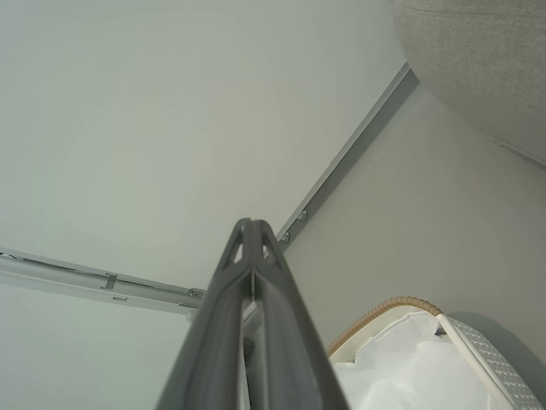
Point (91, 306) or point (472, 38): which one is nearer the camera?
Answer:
point (472, 38)
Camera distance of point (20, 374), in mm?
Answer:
roughly 489 millimeters
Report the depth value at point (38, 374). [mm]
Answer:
roughly 508 millimeters
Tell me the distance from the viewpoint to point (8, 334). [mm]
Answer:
roughly 519 millimeters
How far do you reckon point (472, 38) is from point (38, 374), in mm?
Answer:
roughly 851 millimeters
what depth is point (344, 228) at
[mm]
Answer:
roughly 732 millimeters
